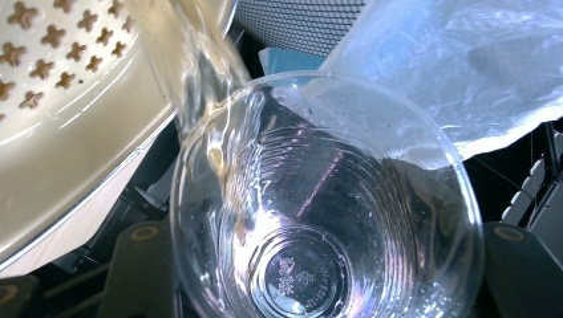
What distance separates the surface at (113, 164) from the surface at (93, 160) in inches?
Straight line: 0.3 in.
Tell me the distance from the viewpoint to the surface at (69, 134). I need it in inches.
Estimated at 4.1 in.
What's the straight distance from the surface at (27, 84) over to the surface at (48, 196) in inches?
It comes to 1.4 in.
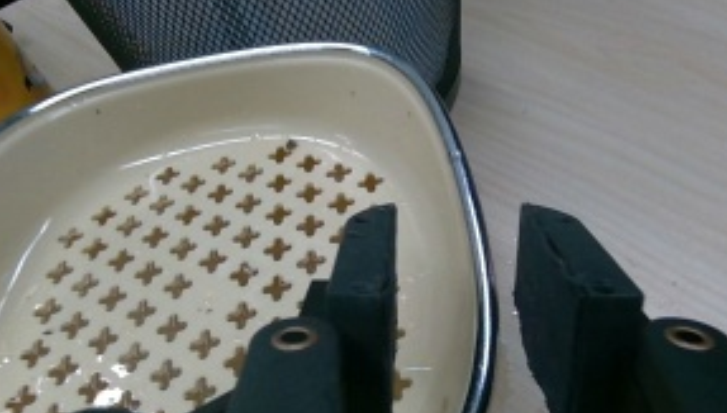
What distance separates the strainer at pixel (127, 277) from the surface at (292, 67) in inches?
Straight line: 3.0 in.
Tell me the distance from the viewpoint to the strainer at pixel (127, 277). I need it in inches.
Estimated at 6.1 in.
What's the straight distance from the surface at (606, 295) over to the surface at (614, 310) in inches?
It comes to 0.1 in.
